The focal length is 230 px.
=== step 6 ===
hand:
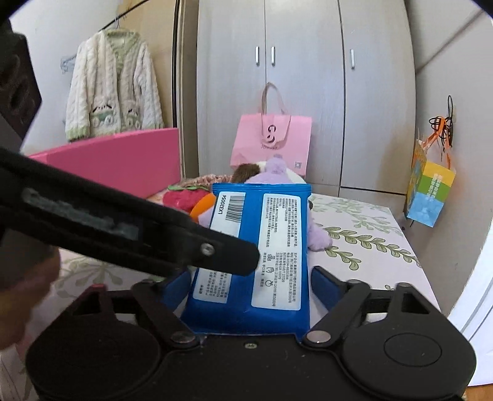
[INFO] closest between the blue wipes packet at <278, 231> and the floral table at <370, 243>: The blue wipes packet
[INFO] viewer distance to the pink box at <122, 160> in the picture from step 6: 28.4 centimetres
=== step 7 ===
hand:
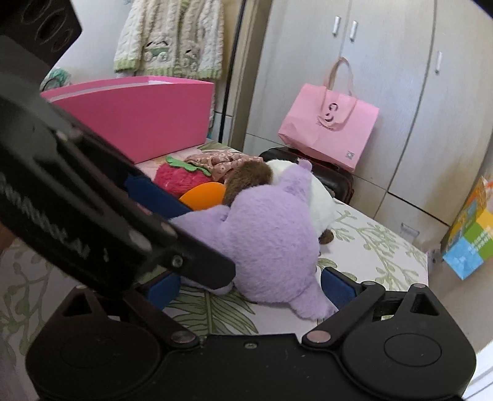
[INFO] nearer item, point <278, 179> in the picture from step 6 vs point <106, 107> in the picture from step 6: Point <278, 179> in the picture from step 6
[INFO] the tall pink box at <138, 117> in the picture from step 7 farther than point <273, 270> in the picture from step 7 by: 12.5 centimetres
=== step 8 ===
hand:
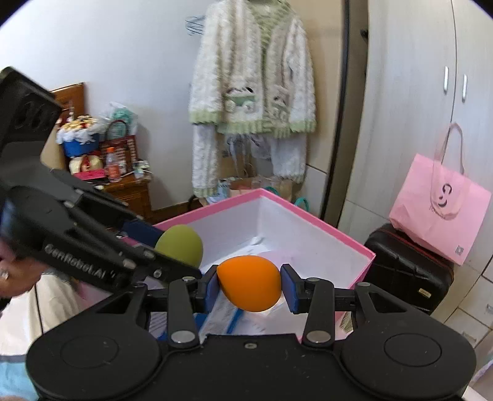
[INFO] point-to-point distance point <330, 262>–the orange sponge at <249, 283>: 19.3 centimetres
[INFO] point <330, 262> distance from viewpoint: 28.9 centimetres
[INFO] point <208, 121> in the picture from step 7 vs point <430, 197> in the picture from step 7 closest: Point <208, 121> in the picture from step 7
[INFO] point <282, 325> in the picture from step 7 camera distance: 13.5 centimetres
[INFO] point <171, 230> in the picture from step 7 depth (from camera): 8.4 centimetres
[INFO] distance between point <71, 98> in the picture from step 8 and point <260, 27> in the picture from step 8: 101.5 centimetres
